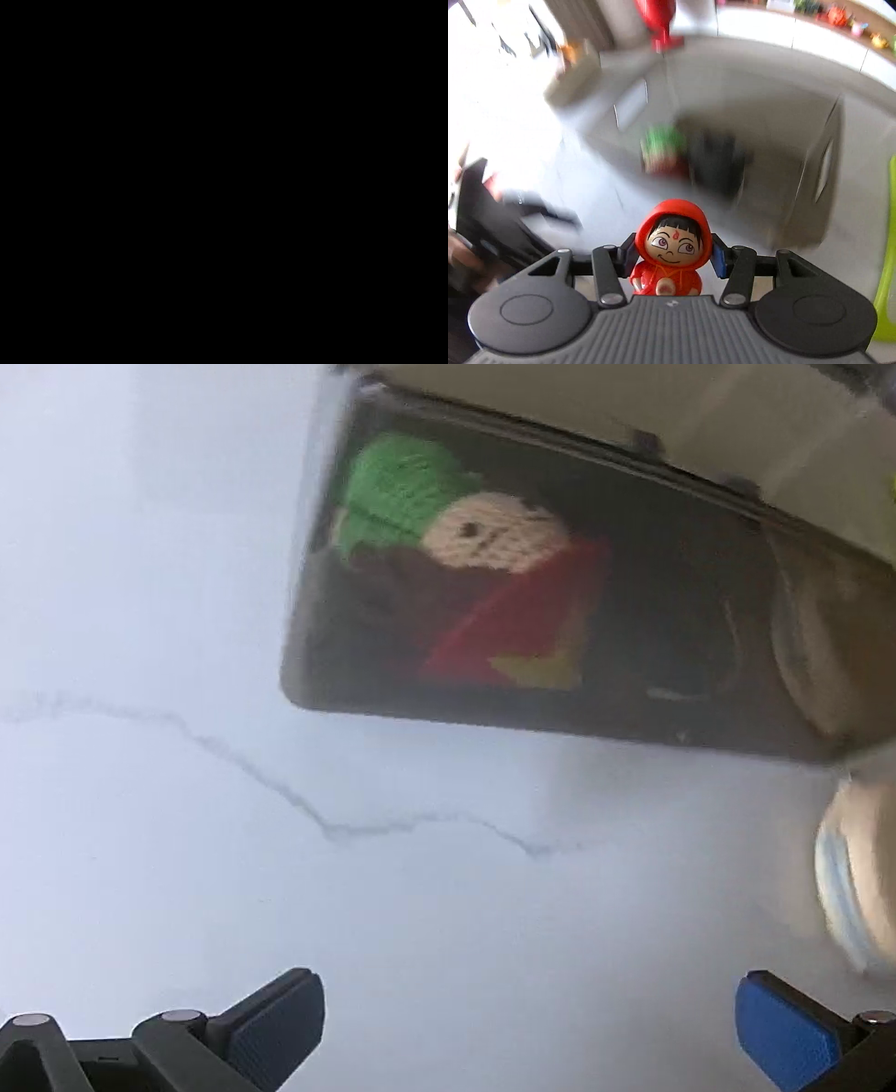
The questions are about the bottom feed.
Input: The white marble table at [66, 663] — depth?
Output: 7.8 in
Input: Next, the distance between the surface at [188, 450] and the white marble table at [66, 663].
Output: 3.9 in
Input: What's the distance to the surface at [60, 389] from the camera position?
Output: 9.2 in
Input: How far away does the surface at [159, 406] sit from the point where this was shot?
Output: 9.6 in
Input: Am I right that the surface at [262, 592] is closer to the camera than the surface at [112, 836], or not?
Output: no
